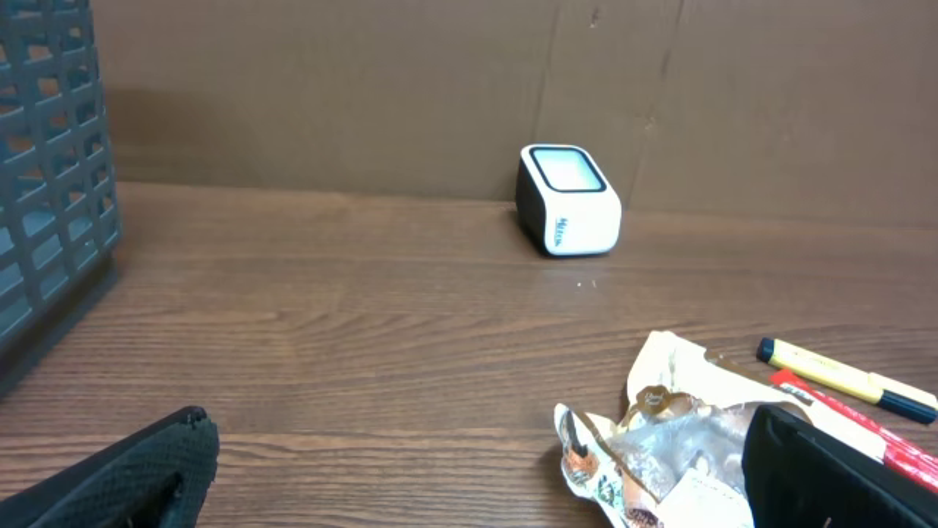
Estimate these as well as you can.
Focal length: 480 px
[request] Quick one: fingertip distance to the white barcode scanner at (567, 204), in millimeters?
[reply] 415 mm.
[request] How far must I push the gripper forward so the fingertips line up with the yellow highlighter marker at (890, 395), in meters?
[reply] 0.204 m.
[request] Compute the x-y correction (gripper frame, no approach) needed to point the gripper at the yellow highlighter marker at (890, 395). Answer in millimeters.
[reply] Right 313 mm, then down 170 mm.
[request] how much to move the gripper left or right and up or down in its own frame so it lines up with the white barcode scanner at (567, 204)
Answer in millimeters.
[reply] Right 97 mm, then down 86 mm.
